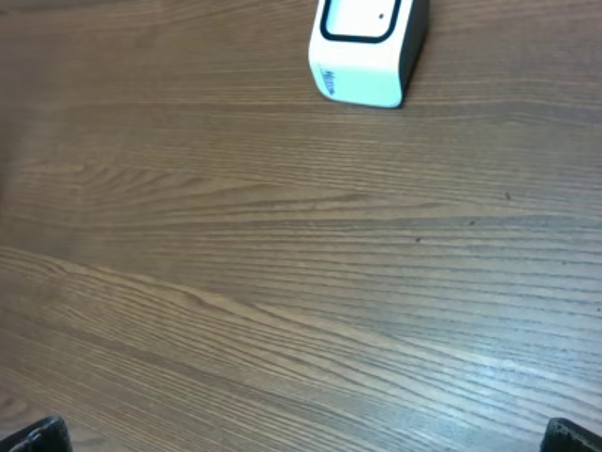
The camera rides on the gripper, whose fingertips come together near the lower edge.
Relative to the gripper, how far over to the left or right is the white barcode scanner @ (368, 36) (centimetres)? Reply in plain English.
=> The lateral move that lines the hand up with the white barcode scanner @ (368, 36) is 5.5 cm to the right.
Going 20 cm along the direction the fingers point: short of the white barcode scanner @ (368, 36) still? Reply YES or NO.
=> YES
